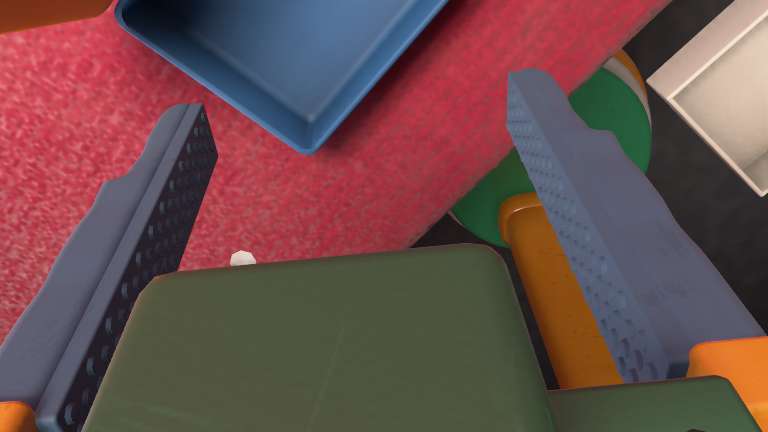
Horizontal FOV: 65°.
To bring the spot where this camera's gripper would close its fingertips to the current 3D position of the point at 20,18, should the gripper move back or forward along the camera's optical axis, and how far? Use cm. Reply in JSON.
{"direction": "forward", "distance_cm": 6.0}

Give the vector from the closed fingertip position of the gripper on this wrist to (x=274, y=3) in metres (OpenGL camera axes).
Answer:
(-0.051, 0.086, -0.157)

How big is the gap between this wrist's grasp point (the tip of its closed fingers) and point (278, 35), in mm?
188

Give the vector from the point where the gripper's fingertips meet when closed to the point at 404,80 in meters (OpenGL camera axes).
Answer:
(0.019, 0.051, -0.187)

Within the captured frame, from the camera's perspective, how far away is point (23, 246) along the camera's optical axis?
1.336ft

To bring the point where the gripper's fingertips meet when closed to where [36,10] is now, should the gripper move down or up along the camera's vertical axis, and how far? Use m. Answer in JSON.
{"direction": "up", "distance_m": 0.051}

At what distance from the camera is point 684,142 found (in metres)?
1.213

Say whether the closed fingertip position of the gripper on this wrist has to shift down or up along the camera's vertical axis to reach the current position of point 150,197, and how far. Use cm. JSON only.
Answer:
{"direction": "down", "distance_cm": 2.4}

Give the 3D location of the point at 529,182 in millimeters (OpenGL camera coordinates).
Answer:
(245, 56, -1020)

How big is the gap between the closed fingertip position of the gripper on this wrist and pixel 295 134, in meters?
0.176

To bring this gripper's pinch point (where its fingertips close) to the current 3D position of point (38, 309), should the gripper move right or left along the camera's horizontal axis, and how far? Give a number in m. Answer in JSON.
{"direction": "left", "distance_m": 0.049}

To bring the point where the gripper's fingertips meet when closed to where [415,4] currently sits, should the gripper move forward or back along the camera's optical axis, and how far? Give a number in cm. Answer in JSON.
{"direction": "forward", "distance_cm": 15.7}

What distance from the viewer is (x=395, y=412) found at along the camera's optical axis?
0.038 meters

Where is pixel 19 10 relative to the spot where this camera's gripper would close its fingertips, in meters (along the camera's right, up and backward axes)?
(-0.126, 0.047, -0.056)

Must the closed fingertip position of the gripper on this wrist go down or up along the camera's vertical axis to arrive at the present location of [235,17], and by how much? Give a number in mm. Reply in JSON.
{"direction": "up", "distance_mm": 79}

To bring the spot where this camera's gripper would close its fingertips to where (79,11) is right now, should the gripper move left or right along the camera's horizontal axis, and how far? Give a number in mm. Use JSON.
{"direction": "left", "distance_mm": 124}

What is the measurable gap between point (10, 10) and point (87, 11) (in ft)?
0.171

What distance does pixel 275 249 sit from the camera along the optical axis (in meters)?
0.415
